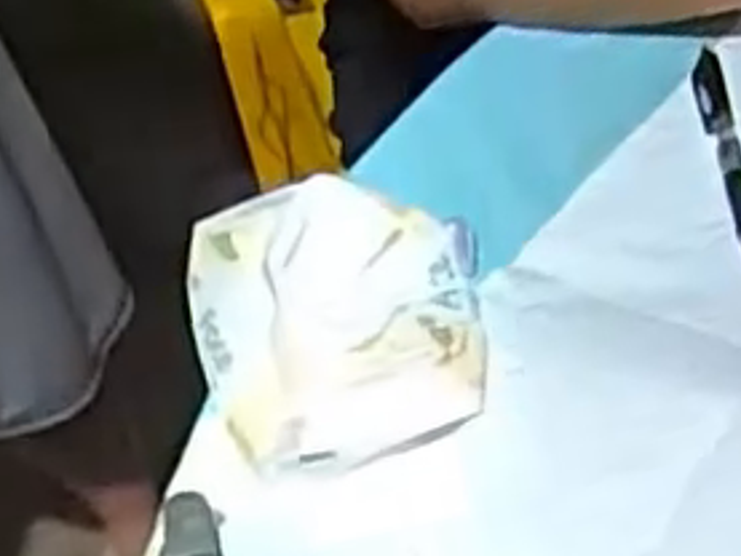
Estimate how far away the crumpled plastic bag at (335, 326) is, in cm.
63.7
